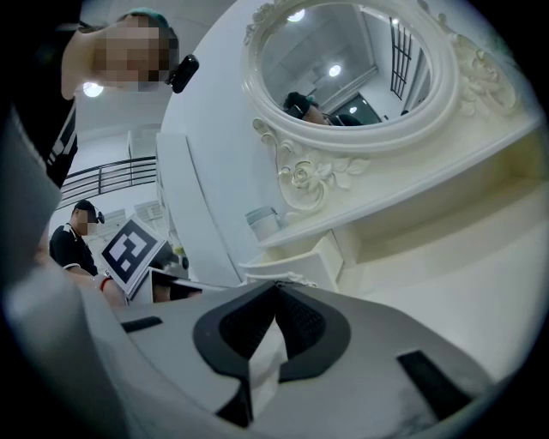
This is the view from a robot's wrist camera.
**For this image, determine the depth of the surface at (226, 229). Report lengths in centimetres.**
74.3

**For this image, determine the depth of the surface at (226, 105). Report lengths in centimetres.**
48.4

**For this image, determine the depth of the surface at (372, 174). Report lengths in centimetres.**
20.9

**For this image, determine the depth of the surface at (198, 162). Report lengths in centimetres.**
80.3

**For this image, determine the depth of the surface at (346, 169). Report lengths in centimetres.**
23.9

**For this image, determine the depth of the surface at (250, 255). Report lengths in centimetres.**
65.3

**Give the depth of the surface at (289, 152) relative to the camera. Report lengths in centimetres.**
30.6

